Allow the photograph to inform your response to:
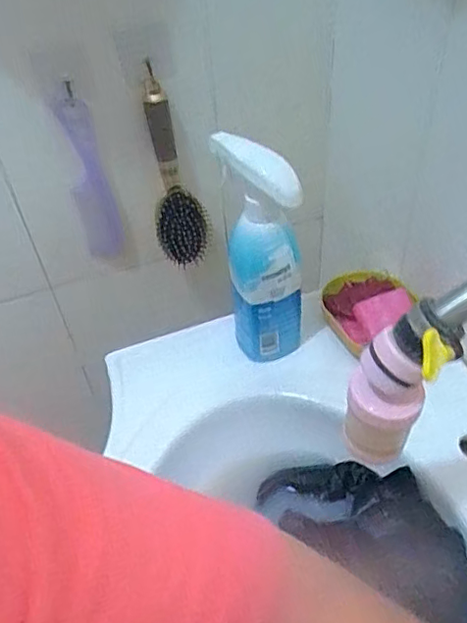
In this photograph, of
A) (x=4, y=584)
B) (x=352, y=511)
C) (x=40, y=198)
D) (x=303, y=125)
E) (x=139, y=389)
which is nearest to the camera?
(x=4, y=584)

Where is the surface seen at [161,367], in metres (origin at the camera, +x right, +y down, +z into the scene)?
(-0.079, 0.061, 0.618)

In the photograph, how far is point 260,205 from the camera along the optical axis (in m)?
0.494

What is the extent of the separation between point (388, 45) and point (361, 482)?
497mm

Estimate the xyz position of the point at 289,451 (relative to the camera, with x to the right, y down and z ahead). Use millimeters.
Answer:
(60, 148, 592)

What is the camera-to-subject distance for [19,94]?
535 mm

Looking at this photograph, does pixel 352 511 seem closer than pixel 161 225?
Yes

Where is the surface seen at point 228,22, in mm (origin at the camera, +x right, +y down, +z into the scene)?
(-5, -296, 572)

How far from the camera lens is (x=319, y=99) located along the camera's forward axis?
0.709 meters

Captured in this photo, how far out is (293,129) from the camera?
0.741 metres

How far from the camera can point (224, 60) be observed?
627 mm

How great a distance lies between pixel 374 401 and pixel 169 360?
1.108ft

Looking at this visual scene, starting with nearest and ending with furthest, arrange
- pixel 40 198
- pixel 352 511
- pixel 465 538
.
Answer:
pixel 465 538, pixel 352 511, pixel 40 198

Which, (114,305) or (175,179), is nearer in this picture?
(175,179)

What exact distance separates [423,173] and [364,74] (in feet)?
0.564

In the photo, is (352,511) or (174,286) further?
(174,286)

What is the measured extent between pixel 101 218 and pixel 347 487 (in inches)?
17.52

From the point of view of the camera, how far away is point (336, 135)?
75.0 centimetres

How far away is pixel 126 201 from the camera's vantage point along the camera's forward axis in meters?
0.743

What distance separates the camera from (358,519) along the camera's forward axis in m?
0.542

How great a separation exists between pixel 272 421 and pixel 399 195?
406mm

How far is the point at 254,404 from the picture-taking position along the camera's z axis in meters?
0.580

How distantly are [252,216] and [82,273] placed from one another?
32.8 cm
